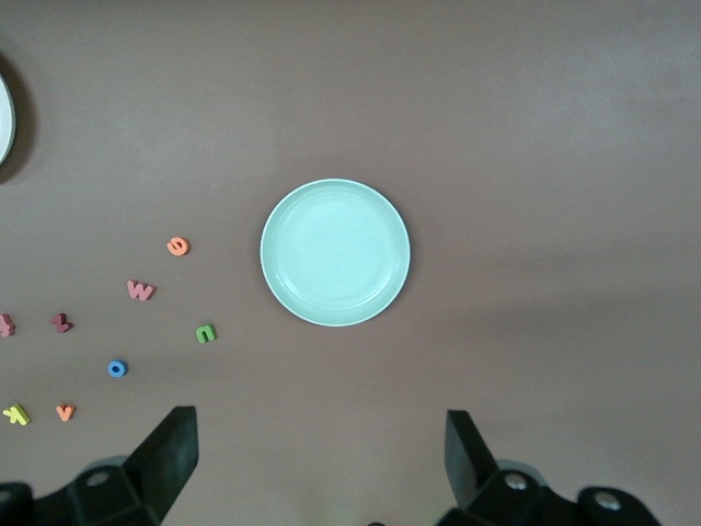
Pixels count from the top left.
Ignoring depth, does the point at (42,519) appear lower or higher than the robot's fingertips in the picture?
lower
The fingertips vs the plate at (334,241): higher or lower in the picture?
lower
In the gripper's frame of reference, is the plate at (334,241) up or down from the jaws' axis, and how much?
43mm up
